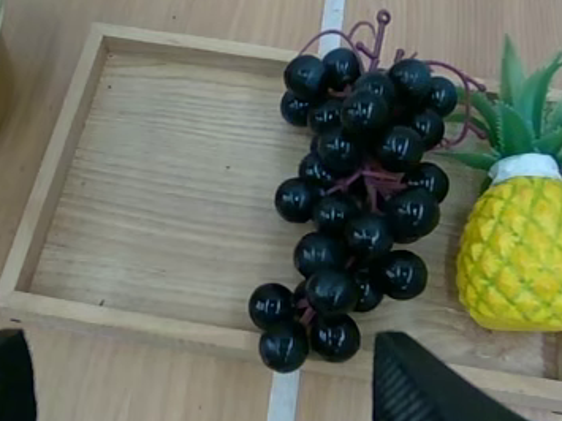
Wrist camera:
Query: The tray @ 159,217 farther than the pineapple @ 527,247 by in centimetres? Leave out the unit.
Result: 6.0
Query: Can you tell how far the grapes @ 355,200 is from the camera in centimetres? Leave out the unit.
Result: 27.9
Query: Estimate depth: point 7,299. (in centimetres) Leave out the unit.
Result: 26.9
